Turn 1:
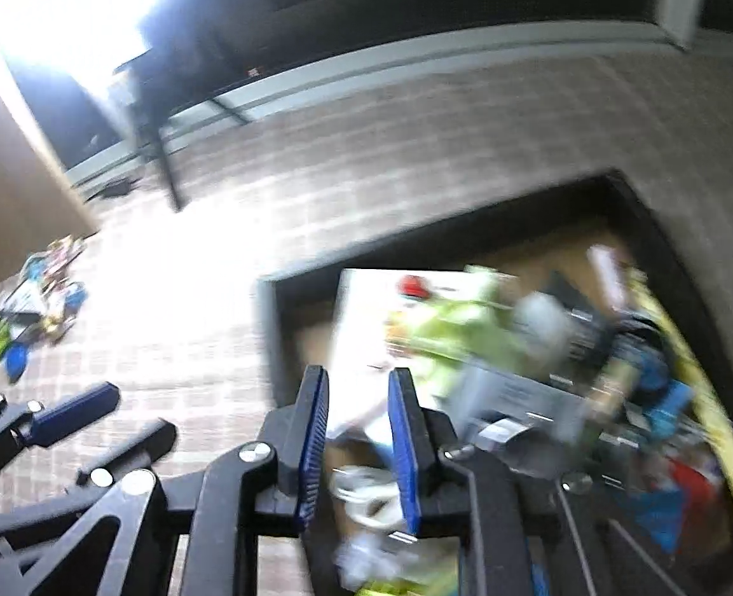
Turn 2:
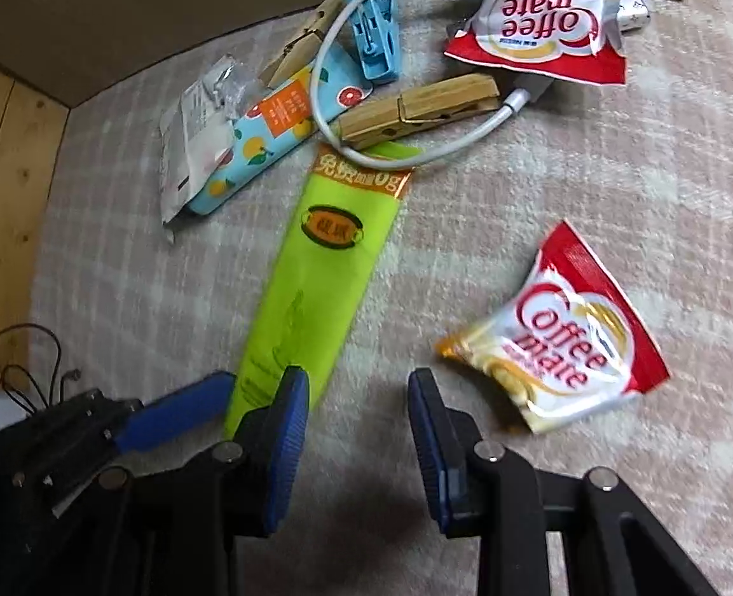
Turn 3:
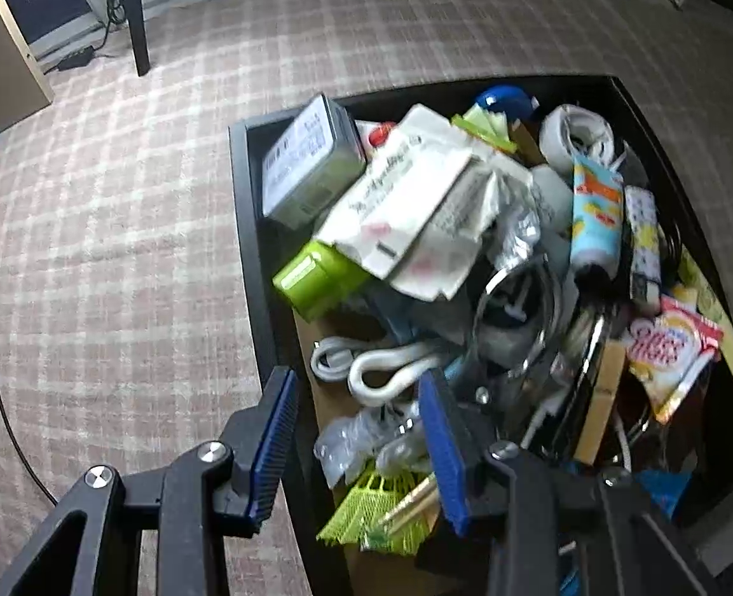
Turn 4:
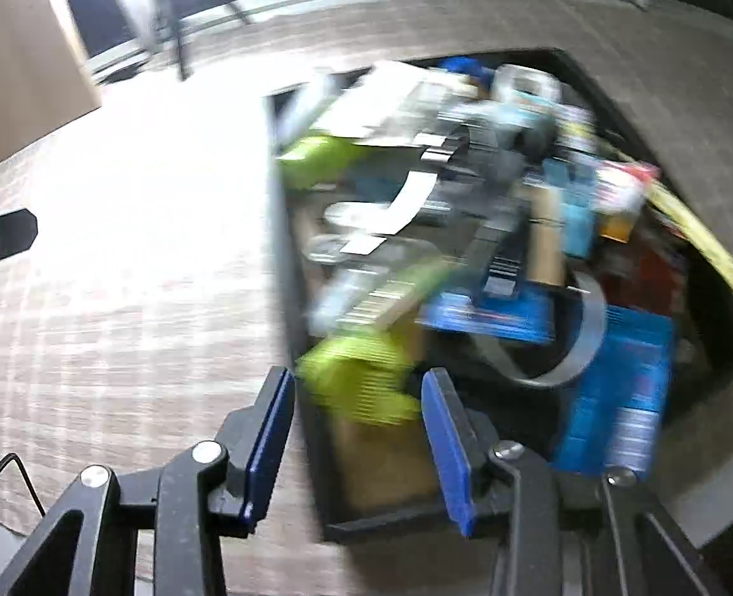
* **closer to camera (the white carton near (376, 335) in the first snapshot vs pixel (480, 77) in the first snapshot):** The white carton near (376, 335) in the first snapshot
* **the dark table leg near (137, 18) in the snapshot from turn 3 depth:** 24.2 cm
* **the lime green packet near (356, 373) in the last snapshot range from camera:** 18.1 cm
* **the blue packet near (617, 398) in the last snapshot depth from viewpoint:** 16.9 cm
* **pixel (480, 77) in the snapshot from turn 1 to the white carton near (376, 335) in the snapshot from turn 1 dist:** 35.4 cm
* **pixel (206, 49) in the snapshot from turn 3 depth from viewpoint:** 29.5 cm
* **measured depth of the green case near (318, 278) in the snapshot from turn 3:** 15.9 cm
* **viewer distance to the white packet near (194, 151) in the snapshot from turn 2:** 16.2 cm
